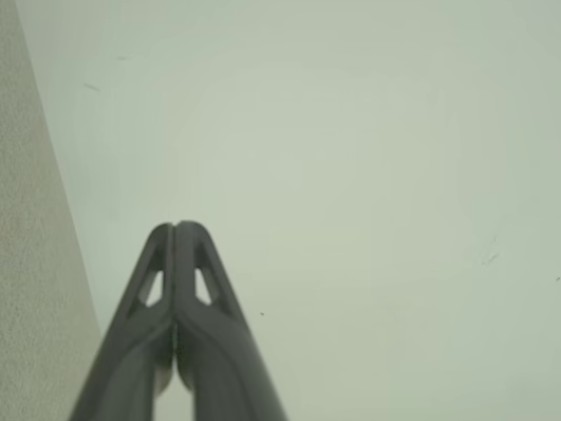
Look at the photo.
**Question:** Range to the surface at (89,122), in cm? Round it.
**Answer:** 55

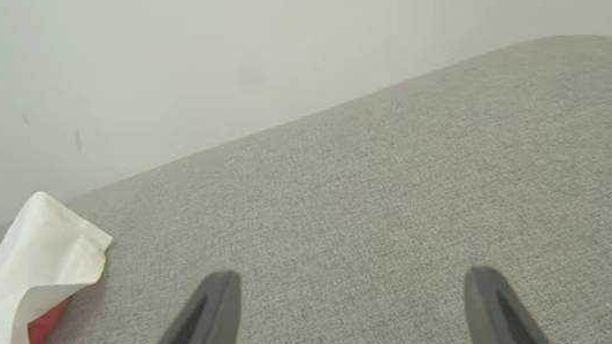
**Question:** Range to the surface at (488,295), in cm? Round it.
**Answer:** 9

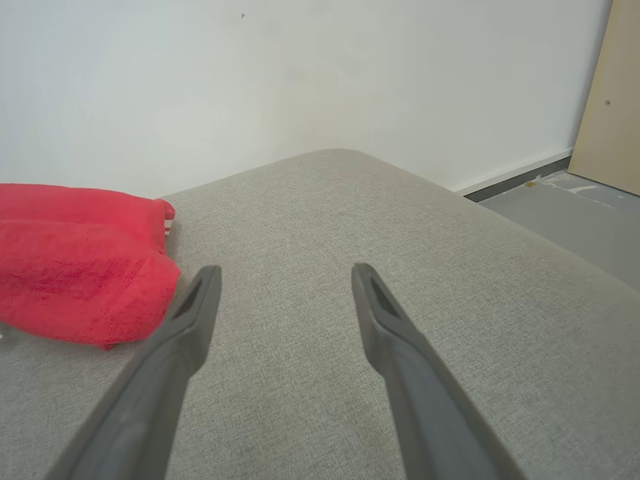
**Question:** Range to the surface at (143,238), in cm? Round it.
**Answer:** 25

